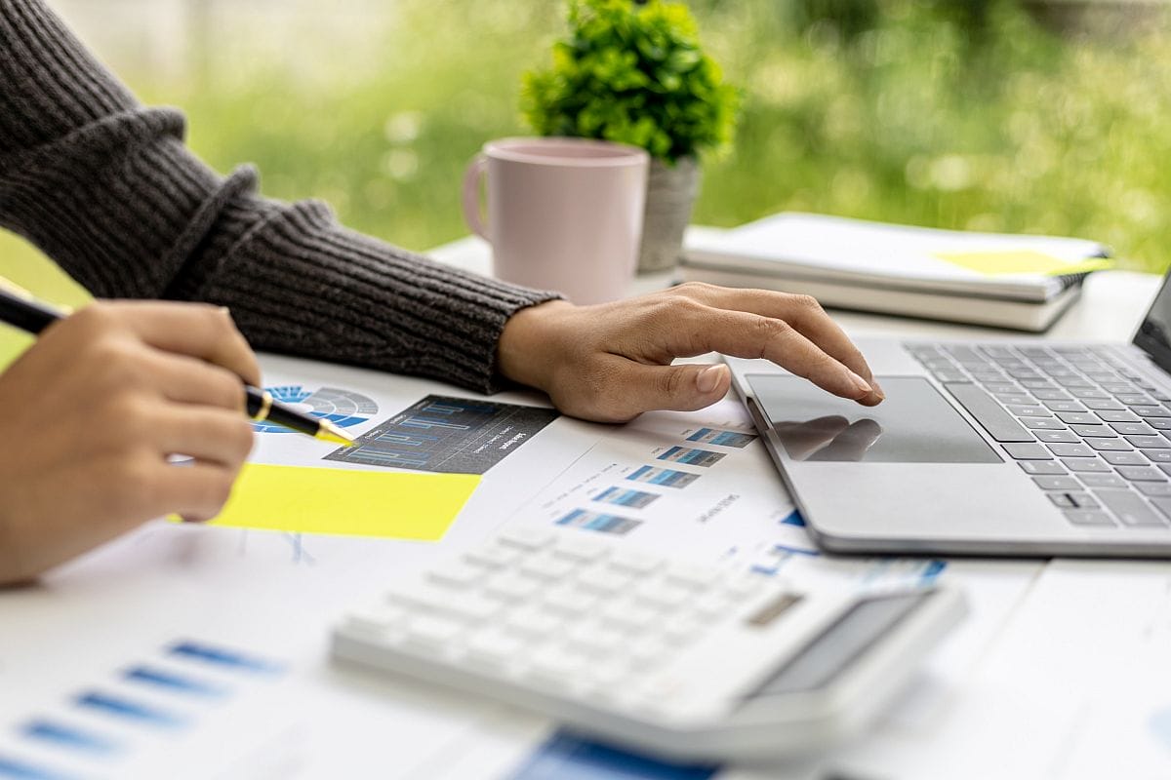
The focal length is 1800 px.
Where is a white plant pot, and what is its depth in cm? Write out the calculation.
Position in the image: (666, 213)
Opposite edges: (652, 271), (679, 158)
Size in pixels = √((679 − 652)² + (271 − 158)²) = 116 px
Physical size ≈ 6.9 cm
Distance = focal length × physical size ÷ size in pixels = 1800 × 6.9 ÷ 116 = 107.1 cm
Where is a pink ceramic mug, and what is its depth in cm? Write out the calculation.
Position in the image: (560, 213)
Opposite edges: (468, 166), (637, 251)
Size in pixels = √((637 − 468)² + (251 − 166)²) = 189 px
Physical size ≈ 10.1 cm
Distance = focal length × physical size ÷ size in pixels = 1800 × 10.1 ÷ 189 = 96.2 cm
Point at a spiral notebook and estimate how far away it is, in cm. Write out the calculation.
Position in the image: (901, 269)
Opposite edges: (686, 252), (1108, 265)
Size in pixels = √((1108 − 686)² + (265 − 252)²) = 422 px
Physical size ≈ 23.7 cm
Distance = focal length × physical size ÷ size in pixels = 1800 × 23.7 ÷ 422 = 101.1 cm
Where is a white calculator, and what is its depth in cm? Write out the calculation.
Position in the image: (652, 644)
Opposite edges: (347, 616), (914, 668)
Size in pixels = √((914 − 347)² + (668 − 616)²) = 569 px
Physical size ≈ 19.1 cm
Distance = focal length × physical size ÷ size in pixels = 1800 × 19.1 ÷ 569 = 60.4 cm
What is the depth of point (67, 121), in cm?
88.3
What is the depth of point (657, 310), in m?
0.818
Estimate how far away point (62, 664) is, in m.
0.612
